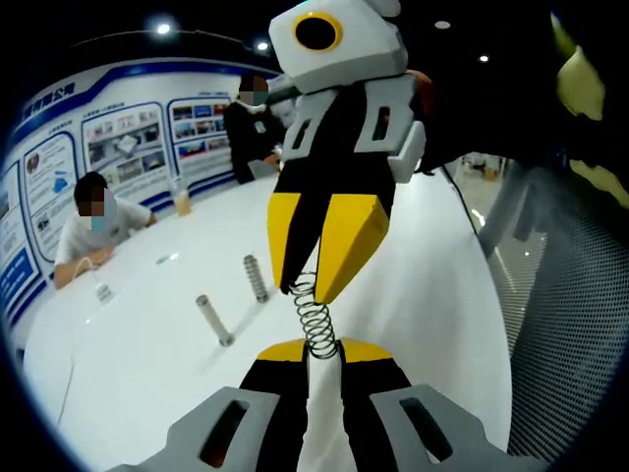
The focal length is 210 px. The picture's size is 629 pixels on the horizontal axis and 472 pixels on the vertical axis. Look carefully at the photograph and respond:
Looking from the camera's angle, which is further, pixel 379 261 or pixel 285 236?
pixel 379 261

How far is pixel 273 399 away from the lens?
0.054 m

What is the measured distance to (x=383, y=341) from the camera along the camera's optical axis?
162 millimetres

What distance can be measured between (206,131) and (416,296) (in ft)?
8.923

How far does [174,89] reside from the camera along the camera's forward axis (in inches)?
56.26

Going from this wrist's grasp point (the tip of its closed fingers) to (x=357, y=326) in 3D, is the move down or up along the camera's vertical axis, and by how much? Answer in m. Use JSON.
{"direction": "down", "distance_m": 0.022}

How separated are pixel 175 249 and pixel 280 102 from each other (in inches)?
120.97

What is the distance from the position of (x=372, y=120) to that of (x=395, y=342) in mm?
169

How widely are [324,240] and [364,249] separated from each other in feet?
0.053

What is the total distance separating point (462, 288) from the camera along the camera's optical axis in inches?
7.70

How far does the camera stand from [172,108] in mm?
1507

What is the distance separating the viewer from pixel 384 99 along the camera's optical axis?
8.8 centimetres

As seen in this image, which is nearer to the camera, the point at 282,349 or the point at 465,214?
the point at 282,349

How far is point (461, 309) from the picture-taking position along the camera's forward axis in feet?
0.559

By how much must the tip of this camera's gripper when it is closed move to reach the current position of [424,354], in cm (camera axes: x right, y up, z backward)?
(8.4, -3.6, -2.4)

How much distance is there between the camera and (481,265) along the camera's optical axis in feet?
0.729

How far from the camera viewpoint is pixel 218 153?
88.23 inches

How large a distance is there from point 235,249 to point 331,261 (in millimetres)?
340

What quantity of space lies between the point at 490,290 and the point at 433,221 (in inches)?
8.33

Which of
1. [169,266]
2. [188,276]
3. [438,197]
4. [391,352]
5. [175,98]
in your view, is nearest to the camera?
[391,352]

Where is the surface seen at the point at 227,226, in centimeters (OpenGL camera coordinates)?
(-24.0, 3.9, -51.1)

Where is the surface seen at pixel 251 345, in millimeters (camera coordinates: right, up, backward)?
(-65, -100, -175)

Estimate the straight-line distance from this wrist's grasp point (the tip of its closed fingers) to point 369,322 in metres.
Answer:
0.086

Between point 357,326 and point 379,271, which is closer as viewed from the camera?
point 357,326

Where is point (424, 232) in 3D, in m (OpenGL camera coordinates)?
(0.183, 0.015, -0.331)

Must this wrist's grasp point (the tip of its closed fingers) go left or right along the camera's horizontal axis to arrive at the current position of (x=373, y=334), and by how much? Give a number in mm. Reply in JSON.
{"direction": "right", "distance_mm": 46}

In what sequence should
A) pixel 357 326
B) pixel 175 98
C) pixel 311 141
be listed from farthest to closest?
pixel 175 98 → pixel 357 326 → pixel 311 141
